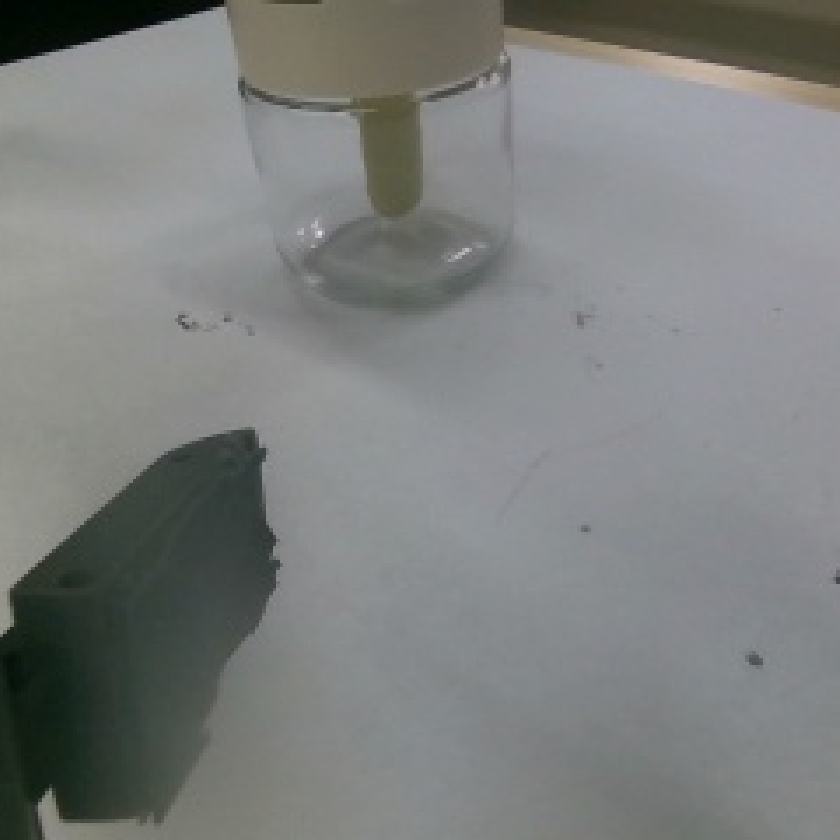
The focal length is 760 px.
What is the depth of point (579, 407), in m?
0.212
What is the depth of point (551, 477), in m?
0.192
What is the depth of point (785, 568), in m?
0.168
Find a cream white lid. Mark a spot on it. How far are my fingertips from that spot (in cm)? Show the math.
Where the fingertips would meet: at (552, 463), depth ≈ 11.2 cm
Cream white lid: at (320, 47), depth ≈ 19.7 cm
Ahead = object depth − fingertip depth = 19.7 − 11.2 = 8.5 cm
Right of the fingertips ≈ -5.4 cm
Down from the fingertips ≈ -10.3 cm
Straight-line distance = √(ahead² + right² + down²) = √(8.5² + (-5.4)² + (-10.3)²) = 14.4 cm
